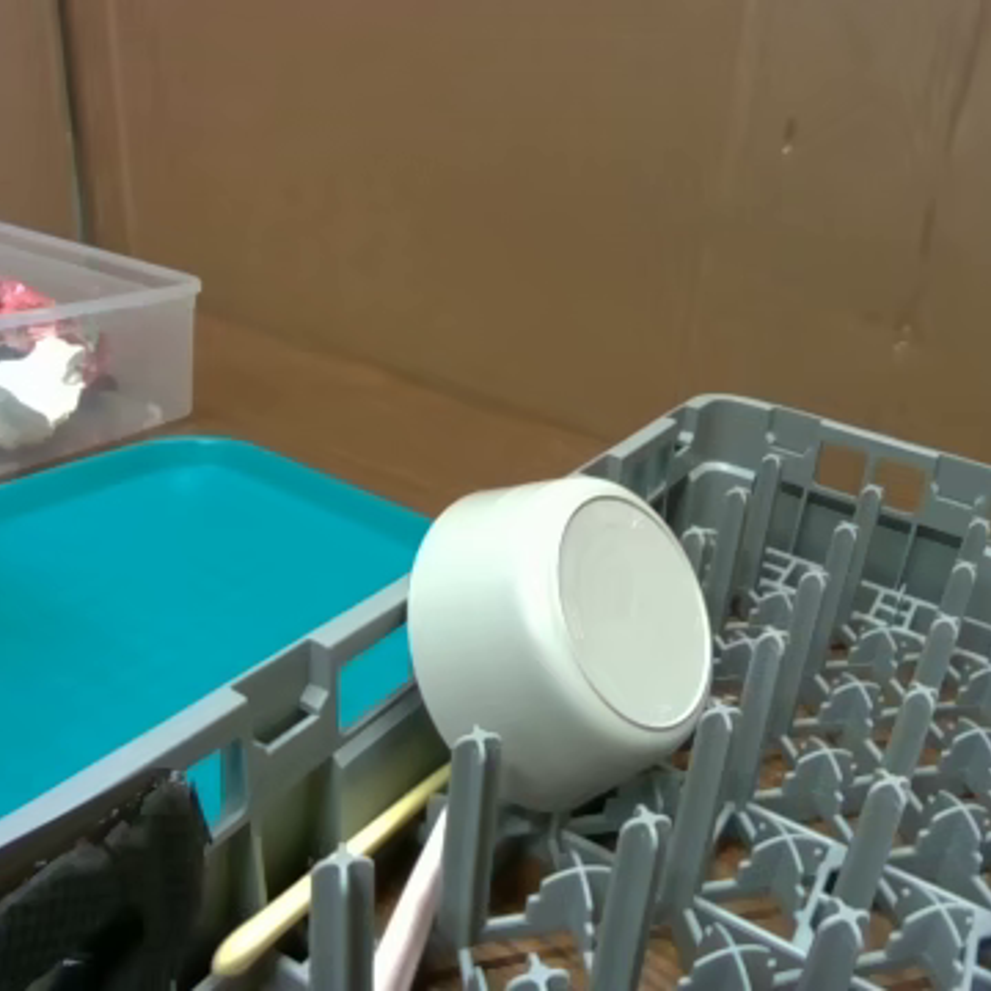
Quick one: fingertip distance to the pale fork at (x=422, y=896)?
Around 19.6 centimetres

